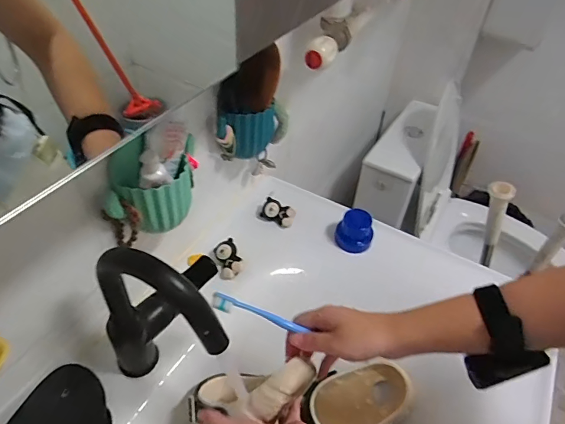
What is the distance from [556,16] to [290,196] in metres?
0.89

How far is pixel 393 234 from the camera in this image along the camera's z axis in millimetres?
683

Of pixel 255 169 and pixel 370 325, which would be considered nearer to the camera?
pixel 370 325

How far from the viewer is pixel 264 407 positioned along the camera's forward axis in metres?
0.42

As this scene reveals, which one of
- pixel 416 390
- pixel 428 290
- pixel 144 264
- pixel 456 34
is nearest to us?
pixel 144 264

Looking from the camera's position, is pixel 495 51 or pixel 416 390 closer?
pixel 416 390

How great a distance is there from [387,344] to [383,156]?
2.461 feet

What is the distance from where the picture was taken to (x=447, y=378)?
0.54m

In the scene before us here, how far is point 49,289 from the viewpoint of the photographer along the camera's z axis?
47.8cm

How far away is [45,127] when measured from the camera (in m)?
0.80

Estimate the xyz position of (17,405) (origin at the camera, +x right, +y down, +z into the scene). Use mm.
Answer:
(-281, 205, 439)

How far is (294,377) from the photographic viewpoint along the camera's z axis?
0.42 meters

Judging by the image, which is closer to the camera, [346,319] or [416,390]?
[346,319]

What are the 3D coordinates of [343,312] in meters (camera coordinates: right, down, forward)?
(0.063, 0.103, 0.430)

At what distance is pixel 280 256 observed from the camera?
2.180 ft

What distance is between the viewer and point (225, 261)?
0.61 meters

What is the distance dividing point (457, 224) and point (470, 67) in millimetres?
506

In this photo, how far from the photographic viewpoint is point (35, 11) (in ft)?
1.69

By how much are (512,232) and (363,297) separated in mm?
832

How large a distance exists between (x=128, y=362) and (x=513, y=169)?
4.854ft

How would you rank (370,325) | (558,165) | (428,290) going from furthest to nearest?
(558,165) → (428,290) → (370,325)

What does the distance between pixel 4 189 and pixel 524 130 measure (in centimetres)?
146.4

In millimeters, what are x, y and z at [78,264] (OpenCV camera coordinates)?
(-242, 62, 492)
